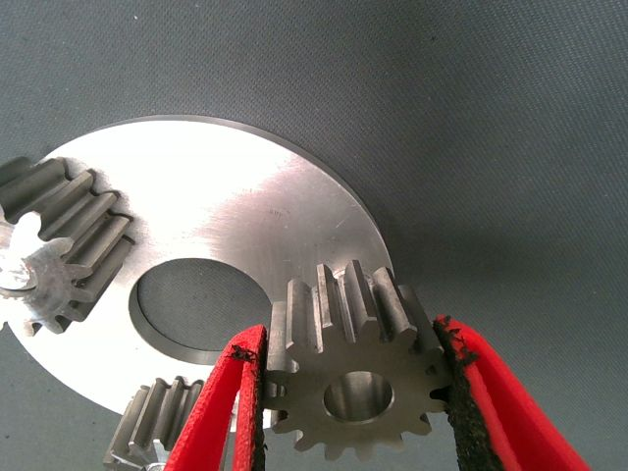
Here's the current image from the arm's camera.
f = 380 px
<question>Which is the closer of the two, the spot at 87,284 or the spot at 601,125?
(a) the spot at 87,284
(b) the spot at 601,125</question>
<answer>a</answer>
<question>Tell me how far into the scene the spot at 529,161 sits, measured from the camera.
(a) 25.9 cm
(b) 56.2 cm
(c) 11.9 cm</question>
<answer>c</answer>
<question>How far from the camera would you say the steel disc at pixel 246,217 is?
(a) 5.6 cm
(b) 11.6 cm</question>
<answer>b</answer>
